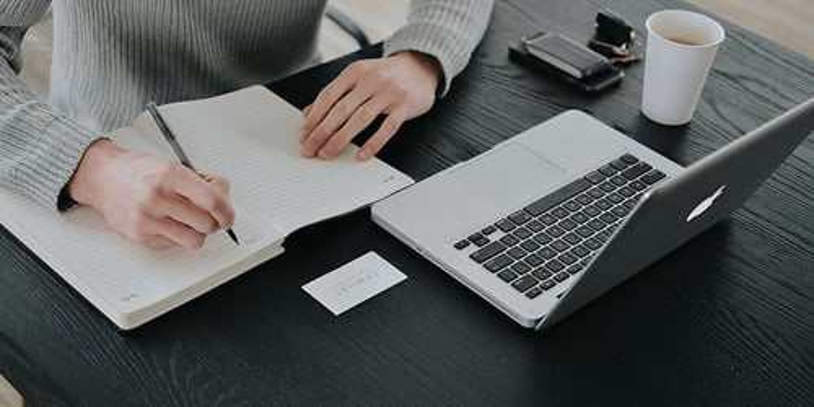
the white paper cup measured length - 0.1m
